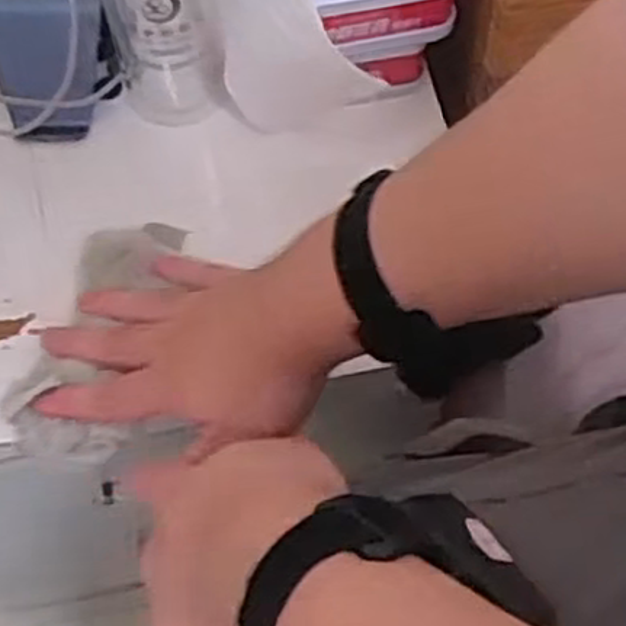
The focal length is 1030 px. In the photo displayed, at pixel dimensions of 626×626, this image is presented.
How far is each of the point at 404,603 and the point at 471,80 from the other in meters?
0.41

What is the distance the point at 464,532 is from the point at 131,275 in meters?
0.29

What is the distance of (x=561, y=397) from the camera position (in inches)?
23.34

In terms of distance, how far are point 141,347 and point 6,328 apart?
0.308ft

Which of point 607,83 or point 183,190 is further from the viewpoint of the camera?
point 183,190

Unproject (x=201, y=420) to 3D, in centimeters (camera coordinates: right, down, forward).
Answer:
(-5.2, 5.0, 49.7)

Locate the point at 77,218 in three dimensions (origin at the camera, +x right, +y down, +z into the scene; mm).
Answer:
(-139, -57, 619)

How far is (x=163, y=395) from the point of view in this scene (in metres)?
0.53

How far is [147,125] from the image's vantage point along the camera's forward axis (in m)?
0.66

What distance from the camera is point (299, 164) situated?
2.054 feet

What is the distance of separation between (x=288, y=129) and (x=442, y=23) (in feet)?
0.37

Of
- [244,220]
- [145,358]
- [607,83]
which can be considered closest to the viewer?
[607,83]

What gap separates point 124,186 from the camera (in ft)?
2.07

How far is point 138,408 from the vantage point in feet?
1.76

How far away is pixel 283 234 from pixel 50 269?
0.14 metres

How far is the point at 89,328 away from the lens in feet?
1.89

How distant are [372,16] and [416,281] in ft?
0.84

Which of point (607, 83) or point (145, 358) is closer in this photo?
point (607, 83)

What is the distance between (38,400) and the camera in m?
0.55

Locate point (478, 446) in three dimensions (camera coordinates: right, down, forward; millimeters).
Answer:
(79, 63, 488)

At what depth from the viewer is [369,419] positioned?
59.4 centimetres

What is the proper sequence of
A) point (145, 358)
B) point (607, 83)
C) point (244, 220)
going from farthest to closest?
point (244, 220) > point (145, 358) > point (607, 83)
